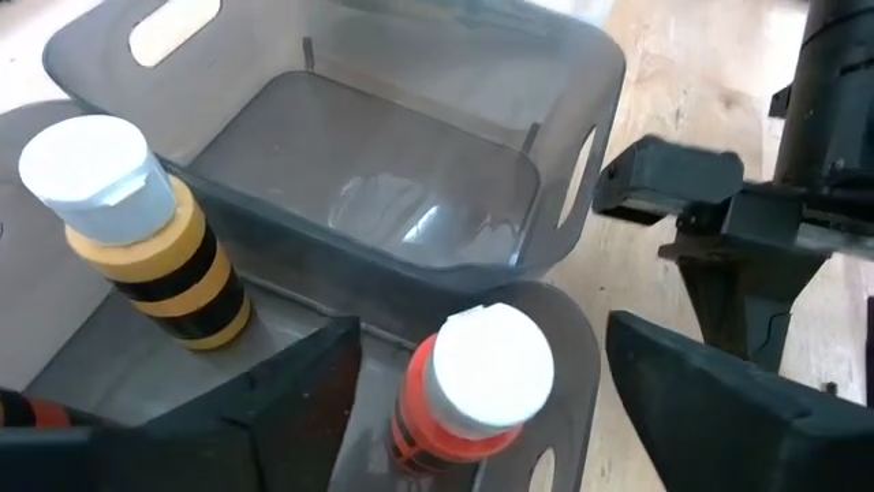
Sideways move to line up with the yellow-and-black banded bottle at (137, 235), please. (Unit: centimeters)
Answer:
Something like 9.1 centimeters left.
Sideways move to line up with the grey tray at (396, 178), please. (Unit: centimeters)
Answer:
Something like 3.5 centimeters left.
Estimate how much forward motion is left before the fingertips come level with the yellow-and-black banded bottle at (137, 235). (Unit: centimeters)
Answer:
I'd say 1.5 centimeters.
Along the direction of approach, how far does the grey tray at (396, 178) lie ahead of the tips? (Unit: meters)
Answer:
About 0.146 meters along the axis.
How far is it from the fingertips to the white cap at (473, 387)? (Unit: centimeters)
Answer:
Distance is 2.3 centimeters.
